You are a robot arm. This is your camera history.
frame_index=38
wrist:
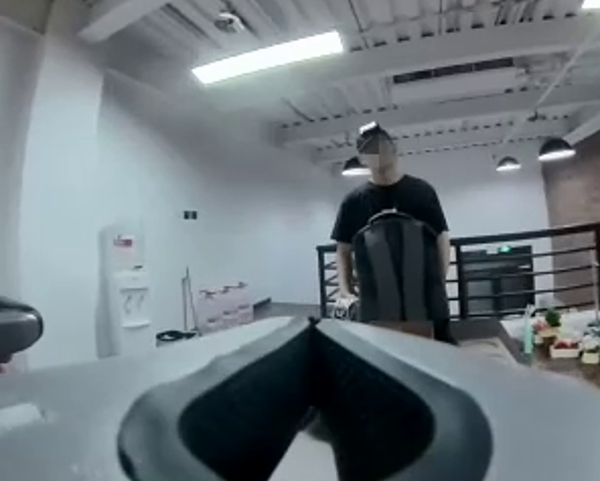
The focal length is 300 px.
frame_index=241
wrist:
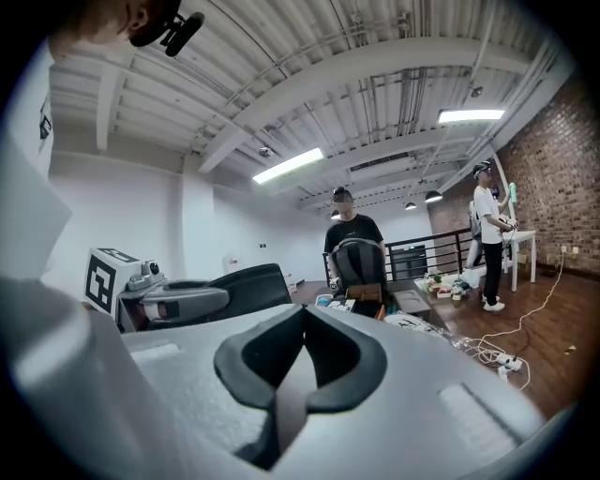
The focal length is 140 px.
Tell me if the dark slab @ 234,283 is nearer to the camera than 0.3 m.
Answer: Yes
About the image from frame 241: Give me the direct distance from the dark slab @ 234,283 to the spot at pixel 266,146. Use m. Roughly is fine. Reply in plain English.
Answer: It's about 2.0 m.
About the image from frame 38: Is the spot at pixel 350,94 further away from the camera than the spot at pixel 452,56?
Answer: Yes
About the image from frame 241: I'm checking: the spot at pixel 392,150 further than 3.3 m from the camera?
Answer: No
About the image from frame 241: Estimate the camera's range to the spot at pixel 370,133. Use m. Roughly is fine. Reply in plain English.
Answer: 2.0 m, roughly.
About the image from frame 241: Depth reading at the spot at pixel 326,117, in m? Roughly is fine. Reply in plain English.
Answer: That's 1.7 m.
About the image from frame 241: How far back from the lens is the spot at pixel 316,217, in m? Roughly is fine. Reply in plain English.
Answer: I'd say 6.0 m.
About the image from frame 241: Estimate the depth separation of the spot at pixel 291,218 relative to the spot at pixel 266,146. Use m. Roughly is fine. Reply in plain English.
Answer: The spot at pixel 291,218 sits 2.7 m further back.
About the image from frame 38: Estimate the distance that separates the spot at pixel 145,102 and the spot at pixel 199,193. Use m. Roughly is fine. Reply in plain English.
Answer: Just about 1.2 m.
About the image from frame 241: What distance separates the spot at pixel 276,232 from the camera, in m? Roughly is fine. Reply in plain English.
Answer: The spot at pixel 276,232 sits about 3.8 m away.
